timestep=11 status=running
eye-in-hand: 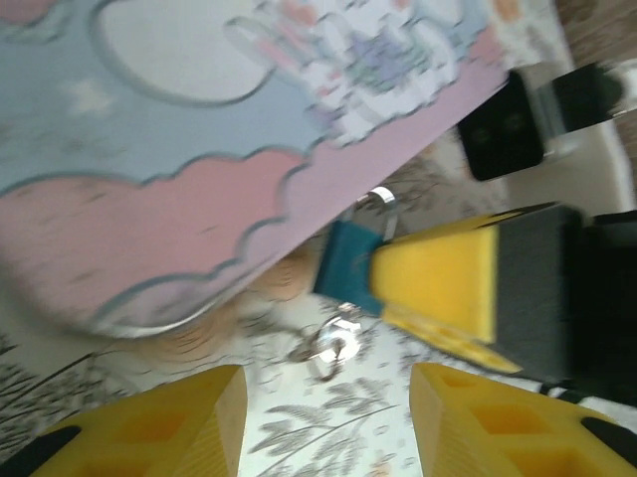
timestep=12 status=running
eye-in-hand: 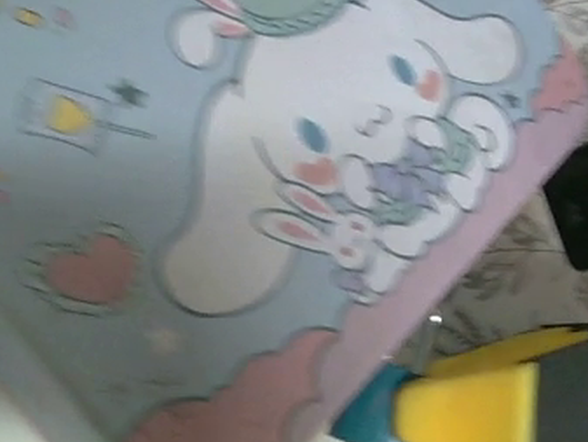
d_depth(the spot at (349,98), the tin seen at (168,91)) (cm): 2.2
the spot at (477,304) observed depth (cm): 25.9
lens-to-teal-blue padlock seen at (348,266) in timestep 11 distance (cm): 12.4
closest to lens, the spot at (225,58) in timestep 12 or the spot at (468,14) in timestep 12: spot at (225,58) in timestep 12
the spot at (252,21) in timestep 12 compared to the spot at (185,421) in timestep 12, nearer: spot at (185,421) in timestep 12
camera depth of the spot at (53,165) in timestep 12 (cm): 11.8
